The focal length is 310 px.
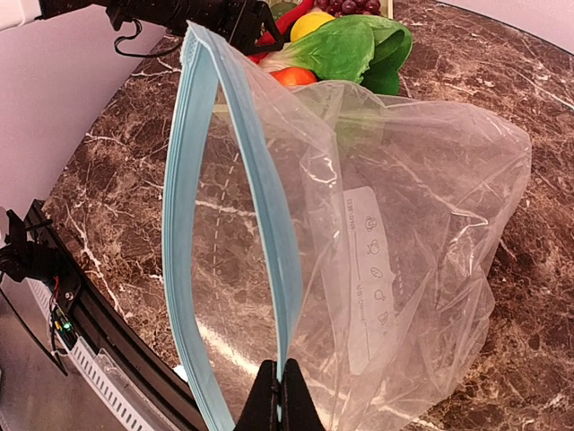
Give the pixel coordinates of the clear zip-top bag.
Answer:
[421,197]

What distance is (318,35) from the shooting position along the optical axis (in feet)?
0.94

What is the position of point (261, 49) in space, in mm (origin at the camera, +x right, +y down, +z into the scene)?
(-20, -193, 322)

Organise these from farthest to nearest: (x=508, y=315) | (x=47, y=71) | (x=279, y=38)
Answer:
(x=47, y=71) → (x=279, y=38) → (x=508, y=315)

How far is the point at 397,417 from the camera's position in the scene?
9.19 inches

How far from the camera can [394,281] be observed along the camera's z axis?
0.866ft

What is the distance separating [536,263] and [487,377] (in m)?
0.13

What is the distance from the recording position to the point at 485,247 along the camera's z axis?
26.6 cm

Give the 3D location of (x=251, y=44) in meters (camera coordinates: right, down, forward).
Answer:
(-0.030, -0.188, 0.301)

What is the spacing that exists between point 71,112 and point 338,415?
69.7 centimetres

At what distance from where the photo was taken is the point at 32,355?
404 mm

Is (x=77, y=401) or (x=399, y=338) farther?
(x=77, y=401)

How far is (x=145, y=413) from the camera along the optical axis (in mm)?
315

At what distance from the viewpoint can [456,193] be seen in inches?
10.79

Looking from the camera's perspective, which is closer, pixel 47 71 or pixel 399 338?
pixel 399 338

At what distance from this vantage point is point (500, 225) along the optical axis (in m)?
0.27

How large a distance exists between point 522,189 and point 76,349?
0.65m

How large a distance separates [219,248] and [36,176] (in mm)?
502
